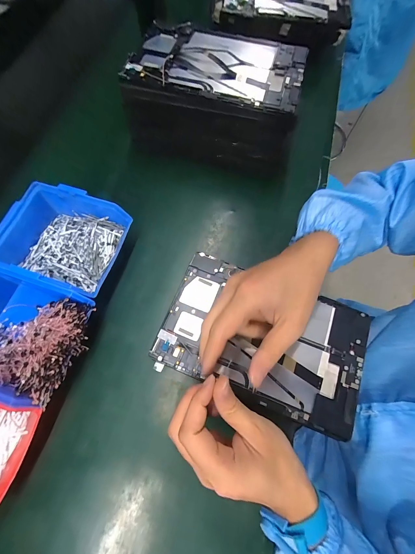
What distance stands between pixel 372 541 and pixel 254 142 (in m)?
0.531

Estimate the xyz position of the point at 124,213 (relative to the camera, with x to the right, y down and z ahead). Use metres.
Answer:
(-0.111, -0.085, 0.333)

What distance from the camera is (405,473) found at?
263mm

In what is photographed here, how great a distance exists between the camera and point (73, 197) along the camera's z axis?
32.8cm

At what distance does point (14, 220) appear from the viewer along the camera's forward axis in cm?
31.5

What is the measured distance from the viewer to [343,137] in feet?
4.277

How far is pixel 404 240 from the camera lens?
307 millimetres

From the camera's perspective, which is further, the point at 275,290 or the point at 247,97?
the point at 247,97

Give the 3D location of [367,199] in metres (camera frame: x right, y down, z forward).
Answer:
(0.188, -0.091, 0.292)

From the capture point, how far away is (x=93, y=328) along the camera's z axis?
1.102 ft

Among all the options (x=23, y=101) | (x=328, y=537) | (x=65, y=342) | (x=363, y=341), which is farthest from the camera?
(x=23, y=101)

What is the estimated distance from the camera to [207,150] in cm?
39.8

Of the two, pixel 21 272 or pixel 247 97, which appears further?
pixel 247 97

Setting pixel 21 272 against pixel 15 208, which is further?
pixel 15 208

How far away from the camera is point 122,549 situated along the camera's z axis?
252 mm

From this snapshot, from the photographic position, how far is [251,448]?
204mm

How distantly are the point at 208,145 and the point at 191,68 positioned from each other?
10.6 cm

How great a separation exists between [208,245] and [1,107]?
830 millimetres

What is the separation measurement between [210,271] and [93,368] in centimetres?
19.4

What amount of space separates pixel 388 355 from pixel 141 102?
1.507 feet

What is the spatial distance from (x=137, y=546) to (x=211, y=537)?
77 mm

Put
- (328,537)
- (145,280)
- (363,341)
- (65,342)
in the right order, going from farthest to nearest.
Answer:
(145,280) → (363,341) → (65,342) → (328,537)

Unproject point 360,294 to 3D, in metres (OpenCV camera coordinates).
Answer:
(0.550, 0.064, 0.892)
